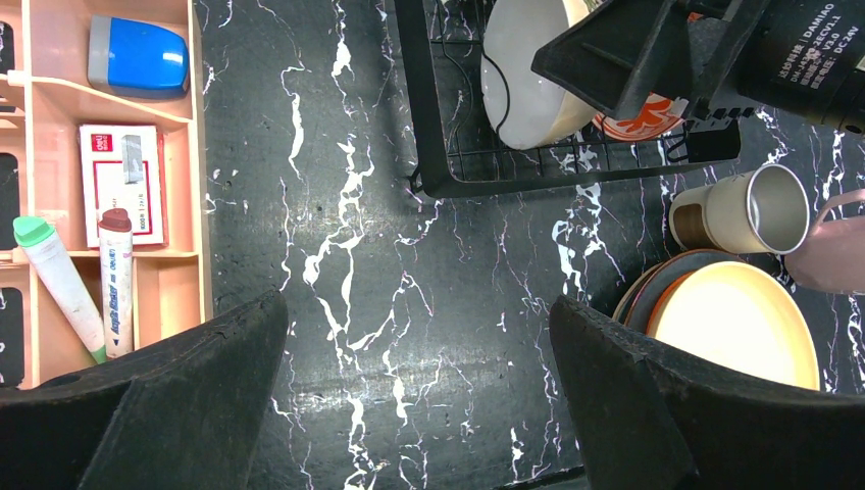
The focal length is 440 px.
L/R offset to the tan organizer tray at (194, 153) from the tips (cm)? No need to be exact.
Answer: 13 centimeters left
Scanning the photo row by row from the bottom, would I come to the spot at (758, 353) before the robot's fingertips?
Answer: yes
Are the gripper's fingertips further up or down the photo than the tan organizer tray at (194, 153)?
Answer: down
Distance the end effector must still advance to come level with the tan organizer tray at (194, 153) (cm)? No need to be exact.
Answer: approx. 13 centimeters
